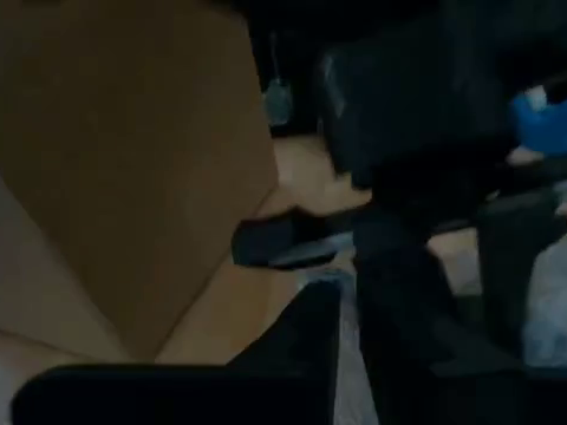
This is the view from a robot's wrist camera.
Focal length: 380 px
[request] How long would a straight line from point 506,126 to point 558,97 be? (Unit: centimetres)
[reply] Roughly 41.6 cm in a straight line.
[request] Estimate the distance between the camera and point 478,220. (Unit: centimetres)
[reply] It's roughly 14.3 cm from the lens.
[request] Camera distance of point 506,126? (Unit: centimetres)
[reply] I'd say 10.3 cm.
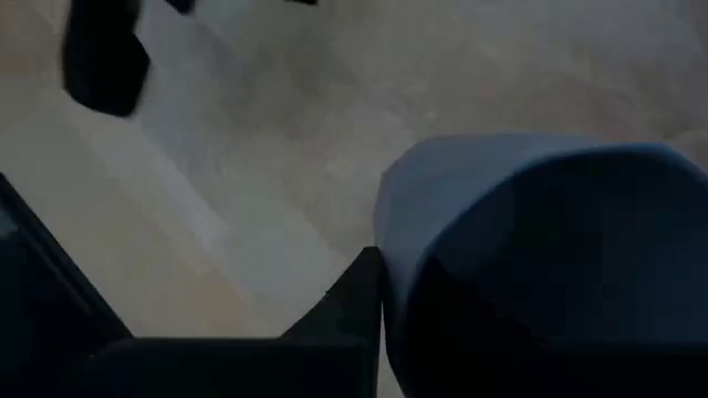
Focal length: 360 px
[request] How long would a straight line from point 196,85 to point 404,50 be? (Unit: centimetres)
[reply] Roughly 14.5 cm in a straight line.
[request] Estimate the distance between the camera and point 141,191. (Unit: centimetres)
[reply] It's roughly 25.9 cm from the lens.
[request] Camera distance of point 362,360? (Unit: centimetres)
[reply] I'd say 3.4 cm.
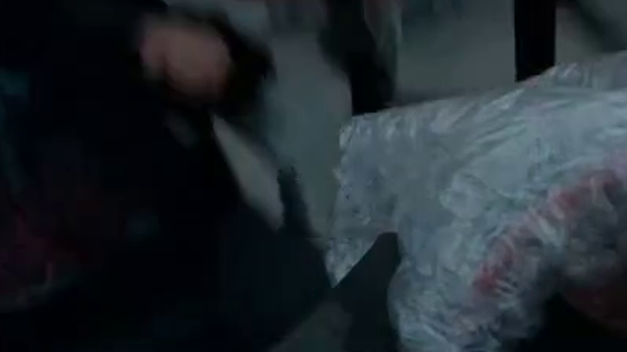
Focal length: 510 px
[request] How long would a straight line from point 624,155 to point 462,265 be? (Unit: centimetres)
[reply] Roughly 3.1 cm in a straight line.
[request] Estimate the distance between the camera and point 609,179. (Unit: centimetres)
[reply] It's roughly 7.1 cm from the lens.
[request] Camera distance of point 449,188? (Unit: centimetres)
[reply] I'd say 8.5 cm.
